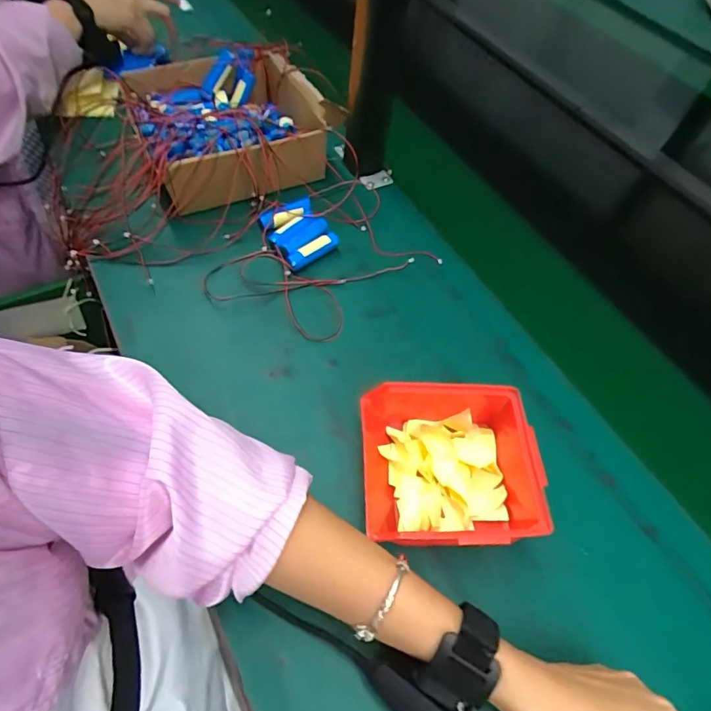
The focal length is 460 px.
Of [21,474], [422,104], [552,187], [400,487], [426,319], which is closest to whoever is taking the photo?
[21,474]

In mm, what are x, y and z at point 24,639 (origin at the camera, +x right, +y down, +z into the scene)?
(-151, 129, 209)

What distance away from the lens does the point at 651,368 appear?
1.992 ft

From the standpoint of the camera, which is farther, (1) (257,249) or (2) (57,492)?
(1) (257,249)

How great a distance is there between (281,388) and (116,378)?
0.17 metres

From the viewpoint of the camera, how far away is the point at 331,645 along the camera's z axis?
0.33 metres

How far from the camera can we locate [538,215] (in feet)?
4.78

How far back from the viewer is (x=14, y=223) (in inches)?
26.54

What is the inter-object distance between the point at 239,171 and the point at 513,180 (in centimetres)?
107.2

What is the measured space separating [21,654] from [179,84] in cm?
61.2

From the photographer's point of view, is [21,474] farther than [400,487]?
No

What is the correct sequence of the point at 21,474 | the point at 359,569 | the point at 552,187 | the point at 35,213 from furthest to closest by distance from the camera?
the point at 552,187 → the point at 35,213 → the point at 359,569 → the point at 21,474

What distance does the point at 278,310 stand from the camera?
0.49 m

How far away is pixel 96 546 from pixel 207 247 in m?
0.37

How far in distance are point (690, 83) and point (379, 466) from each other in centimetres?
118.6

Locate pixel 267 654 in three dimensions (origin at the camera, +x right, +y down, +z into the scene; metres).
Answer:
(-0.063, 0.215, 0.330)

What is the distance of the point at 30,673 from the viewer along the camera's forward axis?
0.697 ft

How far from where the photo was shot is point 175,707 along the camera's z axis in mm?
355

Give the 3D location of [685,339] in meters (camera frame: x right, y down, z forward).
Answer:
(1.093, -0.054, 1.526)

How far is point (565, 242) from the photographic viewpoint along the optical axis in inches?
58.73

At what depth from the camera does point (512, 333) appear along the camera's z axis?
1.639ft

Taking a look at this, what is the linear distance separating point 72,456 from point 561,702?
0.945ft

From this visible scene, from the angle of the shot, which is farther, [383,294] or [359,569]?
[383,294]
